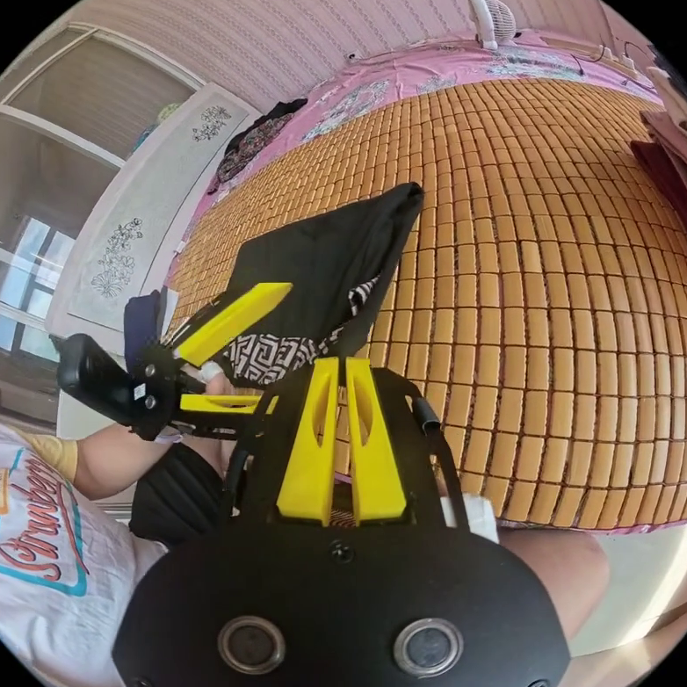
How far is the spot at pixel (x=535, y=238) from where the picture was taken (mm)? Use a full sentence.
The spot at pixel (x=535, y=238) appears at a camera distance of 221 millimeters.

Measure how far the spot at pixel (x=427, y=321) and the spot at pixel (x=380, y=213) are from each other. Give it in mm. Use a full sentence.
Going straight from the spot at pixel (x=427, y=321) to the spot at pixel (x=380, y=213) covers 178 millimeters.

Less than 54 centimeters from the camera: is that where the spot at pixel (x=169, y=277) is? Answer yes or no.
No

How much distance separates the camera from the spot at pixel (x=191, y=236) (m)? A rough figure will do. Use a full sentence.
The range from the camera to the spot at pixel (x=191, y=236) is 1.08 meters.

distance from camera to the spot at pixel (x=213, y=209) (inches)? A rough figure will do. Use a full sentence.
In camera coordinates, the spot at pixel (x=213, y=209) has a depth of 39 inches.

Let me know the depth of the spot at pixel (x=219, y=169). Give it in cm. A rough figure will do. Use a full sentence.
The z-distance from the camera to the spot at pixel (x=219, y=169) is 112 centimeters.

